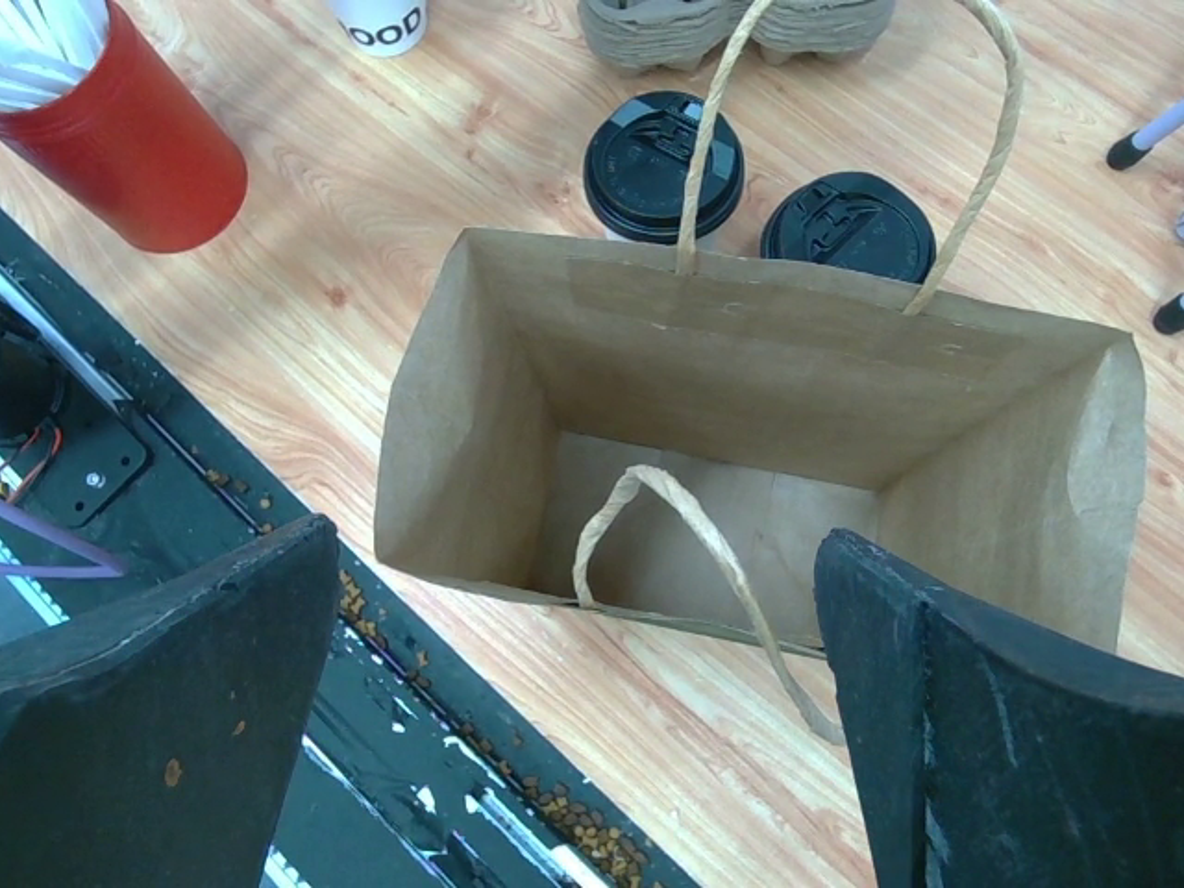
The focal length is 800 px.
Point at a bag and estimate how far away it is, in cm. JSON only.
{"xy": [911, 415], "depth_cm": 34.2}
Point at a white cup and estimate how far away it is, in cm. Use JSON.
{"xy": [376, 37], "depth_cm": 58.1}
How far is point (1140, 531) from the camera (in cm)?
48.4
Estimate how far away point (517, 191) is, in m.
0.566
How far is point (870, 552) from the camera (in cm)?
12.2
